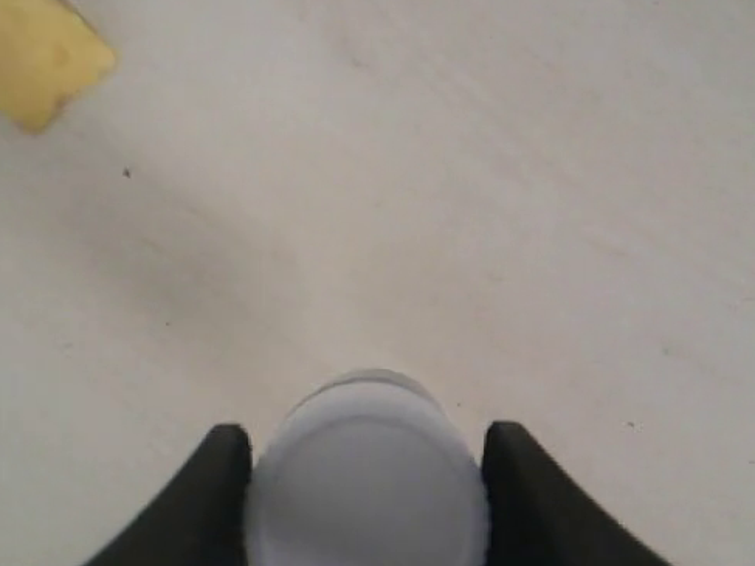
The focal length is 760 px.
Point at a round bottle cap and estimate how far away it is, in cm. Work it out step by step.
Position in the image: (368, 503)
Edges: (246, 540), (481, 481)
Span in pixels = sqrt((481 - 246)^2 + (540 - 481)^2) = 242 px
Real span ≈ 3.3 cm
Distance = focal length * real span / span in pixels = 760 * 3.3 / 242 = 10.4 cm
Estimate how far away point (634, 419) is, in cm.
20.4
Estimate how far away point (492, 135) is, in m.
0.210
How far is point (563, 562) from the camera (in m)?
0.079
